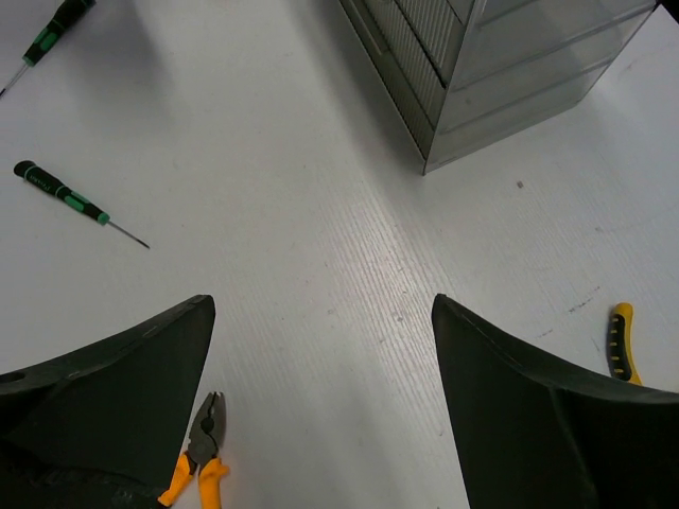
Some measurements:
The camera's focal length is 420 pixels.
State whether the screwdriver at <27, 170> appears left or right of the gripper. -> Left!
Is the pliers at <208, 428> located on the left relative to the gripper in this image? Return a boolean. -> True
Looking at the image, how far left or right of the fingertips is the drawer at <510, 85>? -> 12.1 cm to the right, approximately.
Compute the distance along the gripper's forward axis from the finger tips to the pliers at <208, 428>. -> Roughly 1.6 cm.
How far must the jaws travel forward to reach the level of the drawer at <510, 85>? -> Estimated 18.9 cm.
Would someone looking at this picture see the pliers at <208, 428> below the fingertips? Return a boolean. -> True.
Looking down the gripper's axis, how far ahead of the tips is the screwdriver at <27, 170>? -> Roughly 21.5 cm.
